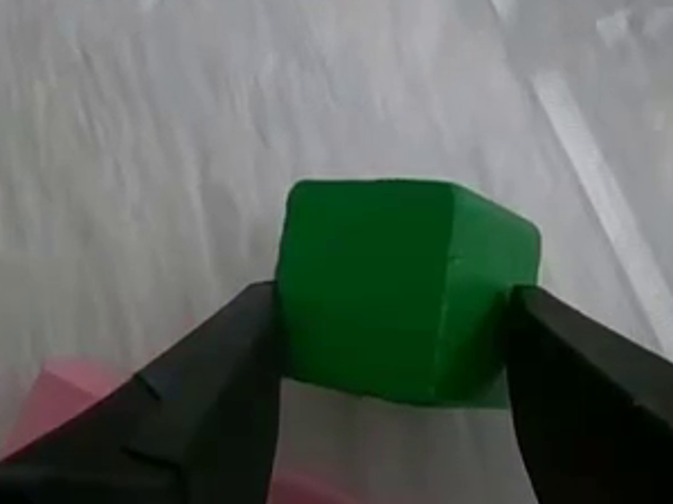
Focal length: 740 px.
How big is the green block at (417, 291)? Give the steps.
Real size ≈ 3.3 cm
Opposite edges: (278, 270), (507, 305)
Apparent size = sqrt((507 - 278)^2 + (305 - 270)^2) = 232 px
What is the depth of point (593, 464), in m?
0.081
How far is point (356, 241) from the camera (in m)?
0.098
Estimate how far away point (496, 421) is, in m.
0.123
